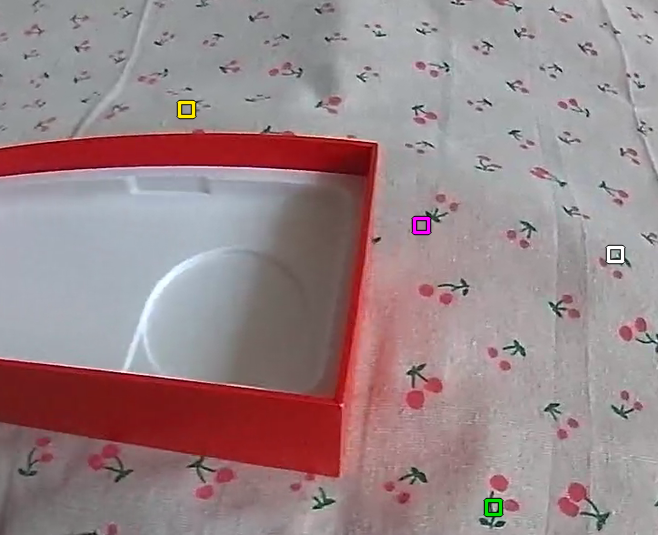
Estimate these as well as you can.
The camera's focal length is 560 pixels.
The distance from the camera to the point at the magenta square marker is 23.3 cm.
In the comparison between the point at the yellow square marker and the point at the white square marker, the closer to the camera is the point at the white square marker.
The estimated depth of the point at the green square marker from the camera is 16.0 cm.
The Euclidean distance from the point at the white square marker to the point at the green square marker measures 12.5 cm.
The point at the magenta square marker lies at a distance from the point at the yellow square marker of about 13.9 cm.
